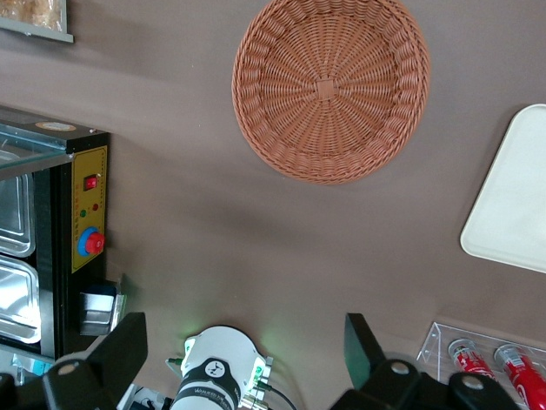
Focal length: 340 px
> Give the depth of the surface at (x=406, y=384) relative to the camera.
~3.8 in
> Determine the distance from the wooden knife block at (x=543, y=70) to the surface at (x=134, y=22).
The camera can't see the wooden knife block from here.
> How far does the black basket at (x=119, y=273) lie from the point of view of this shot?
I don't see a black basket.
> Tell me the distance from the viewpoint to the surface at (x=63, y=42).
~23.6 in
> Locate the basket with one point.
(x=331, y=88)
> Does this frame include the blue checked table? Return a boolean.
false
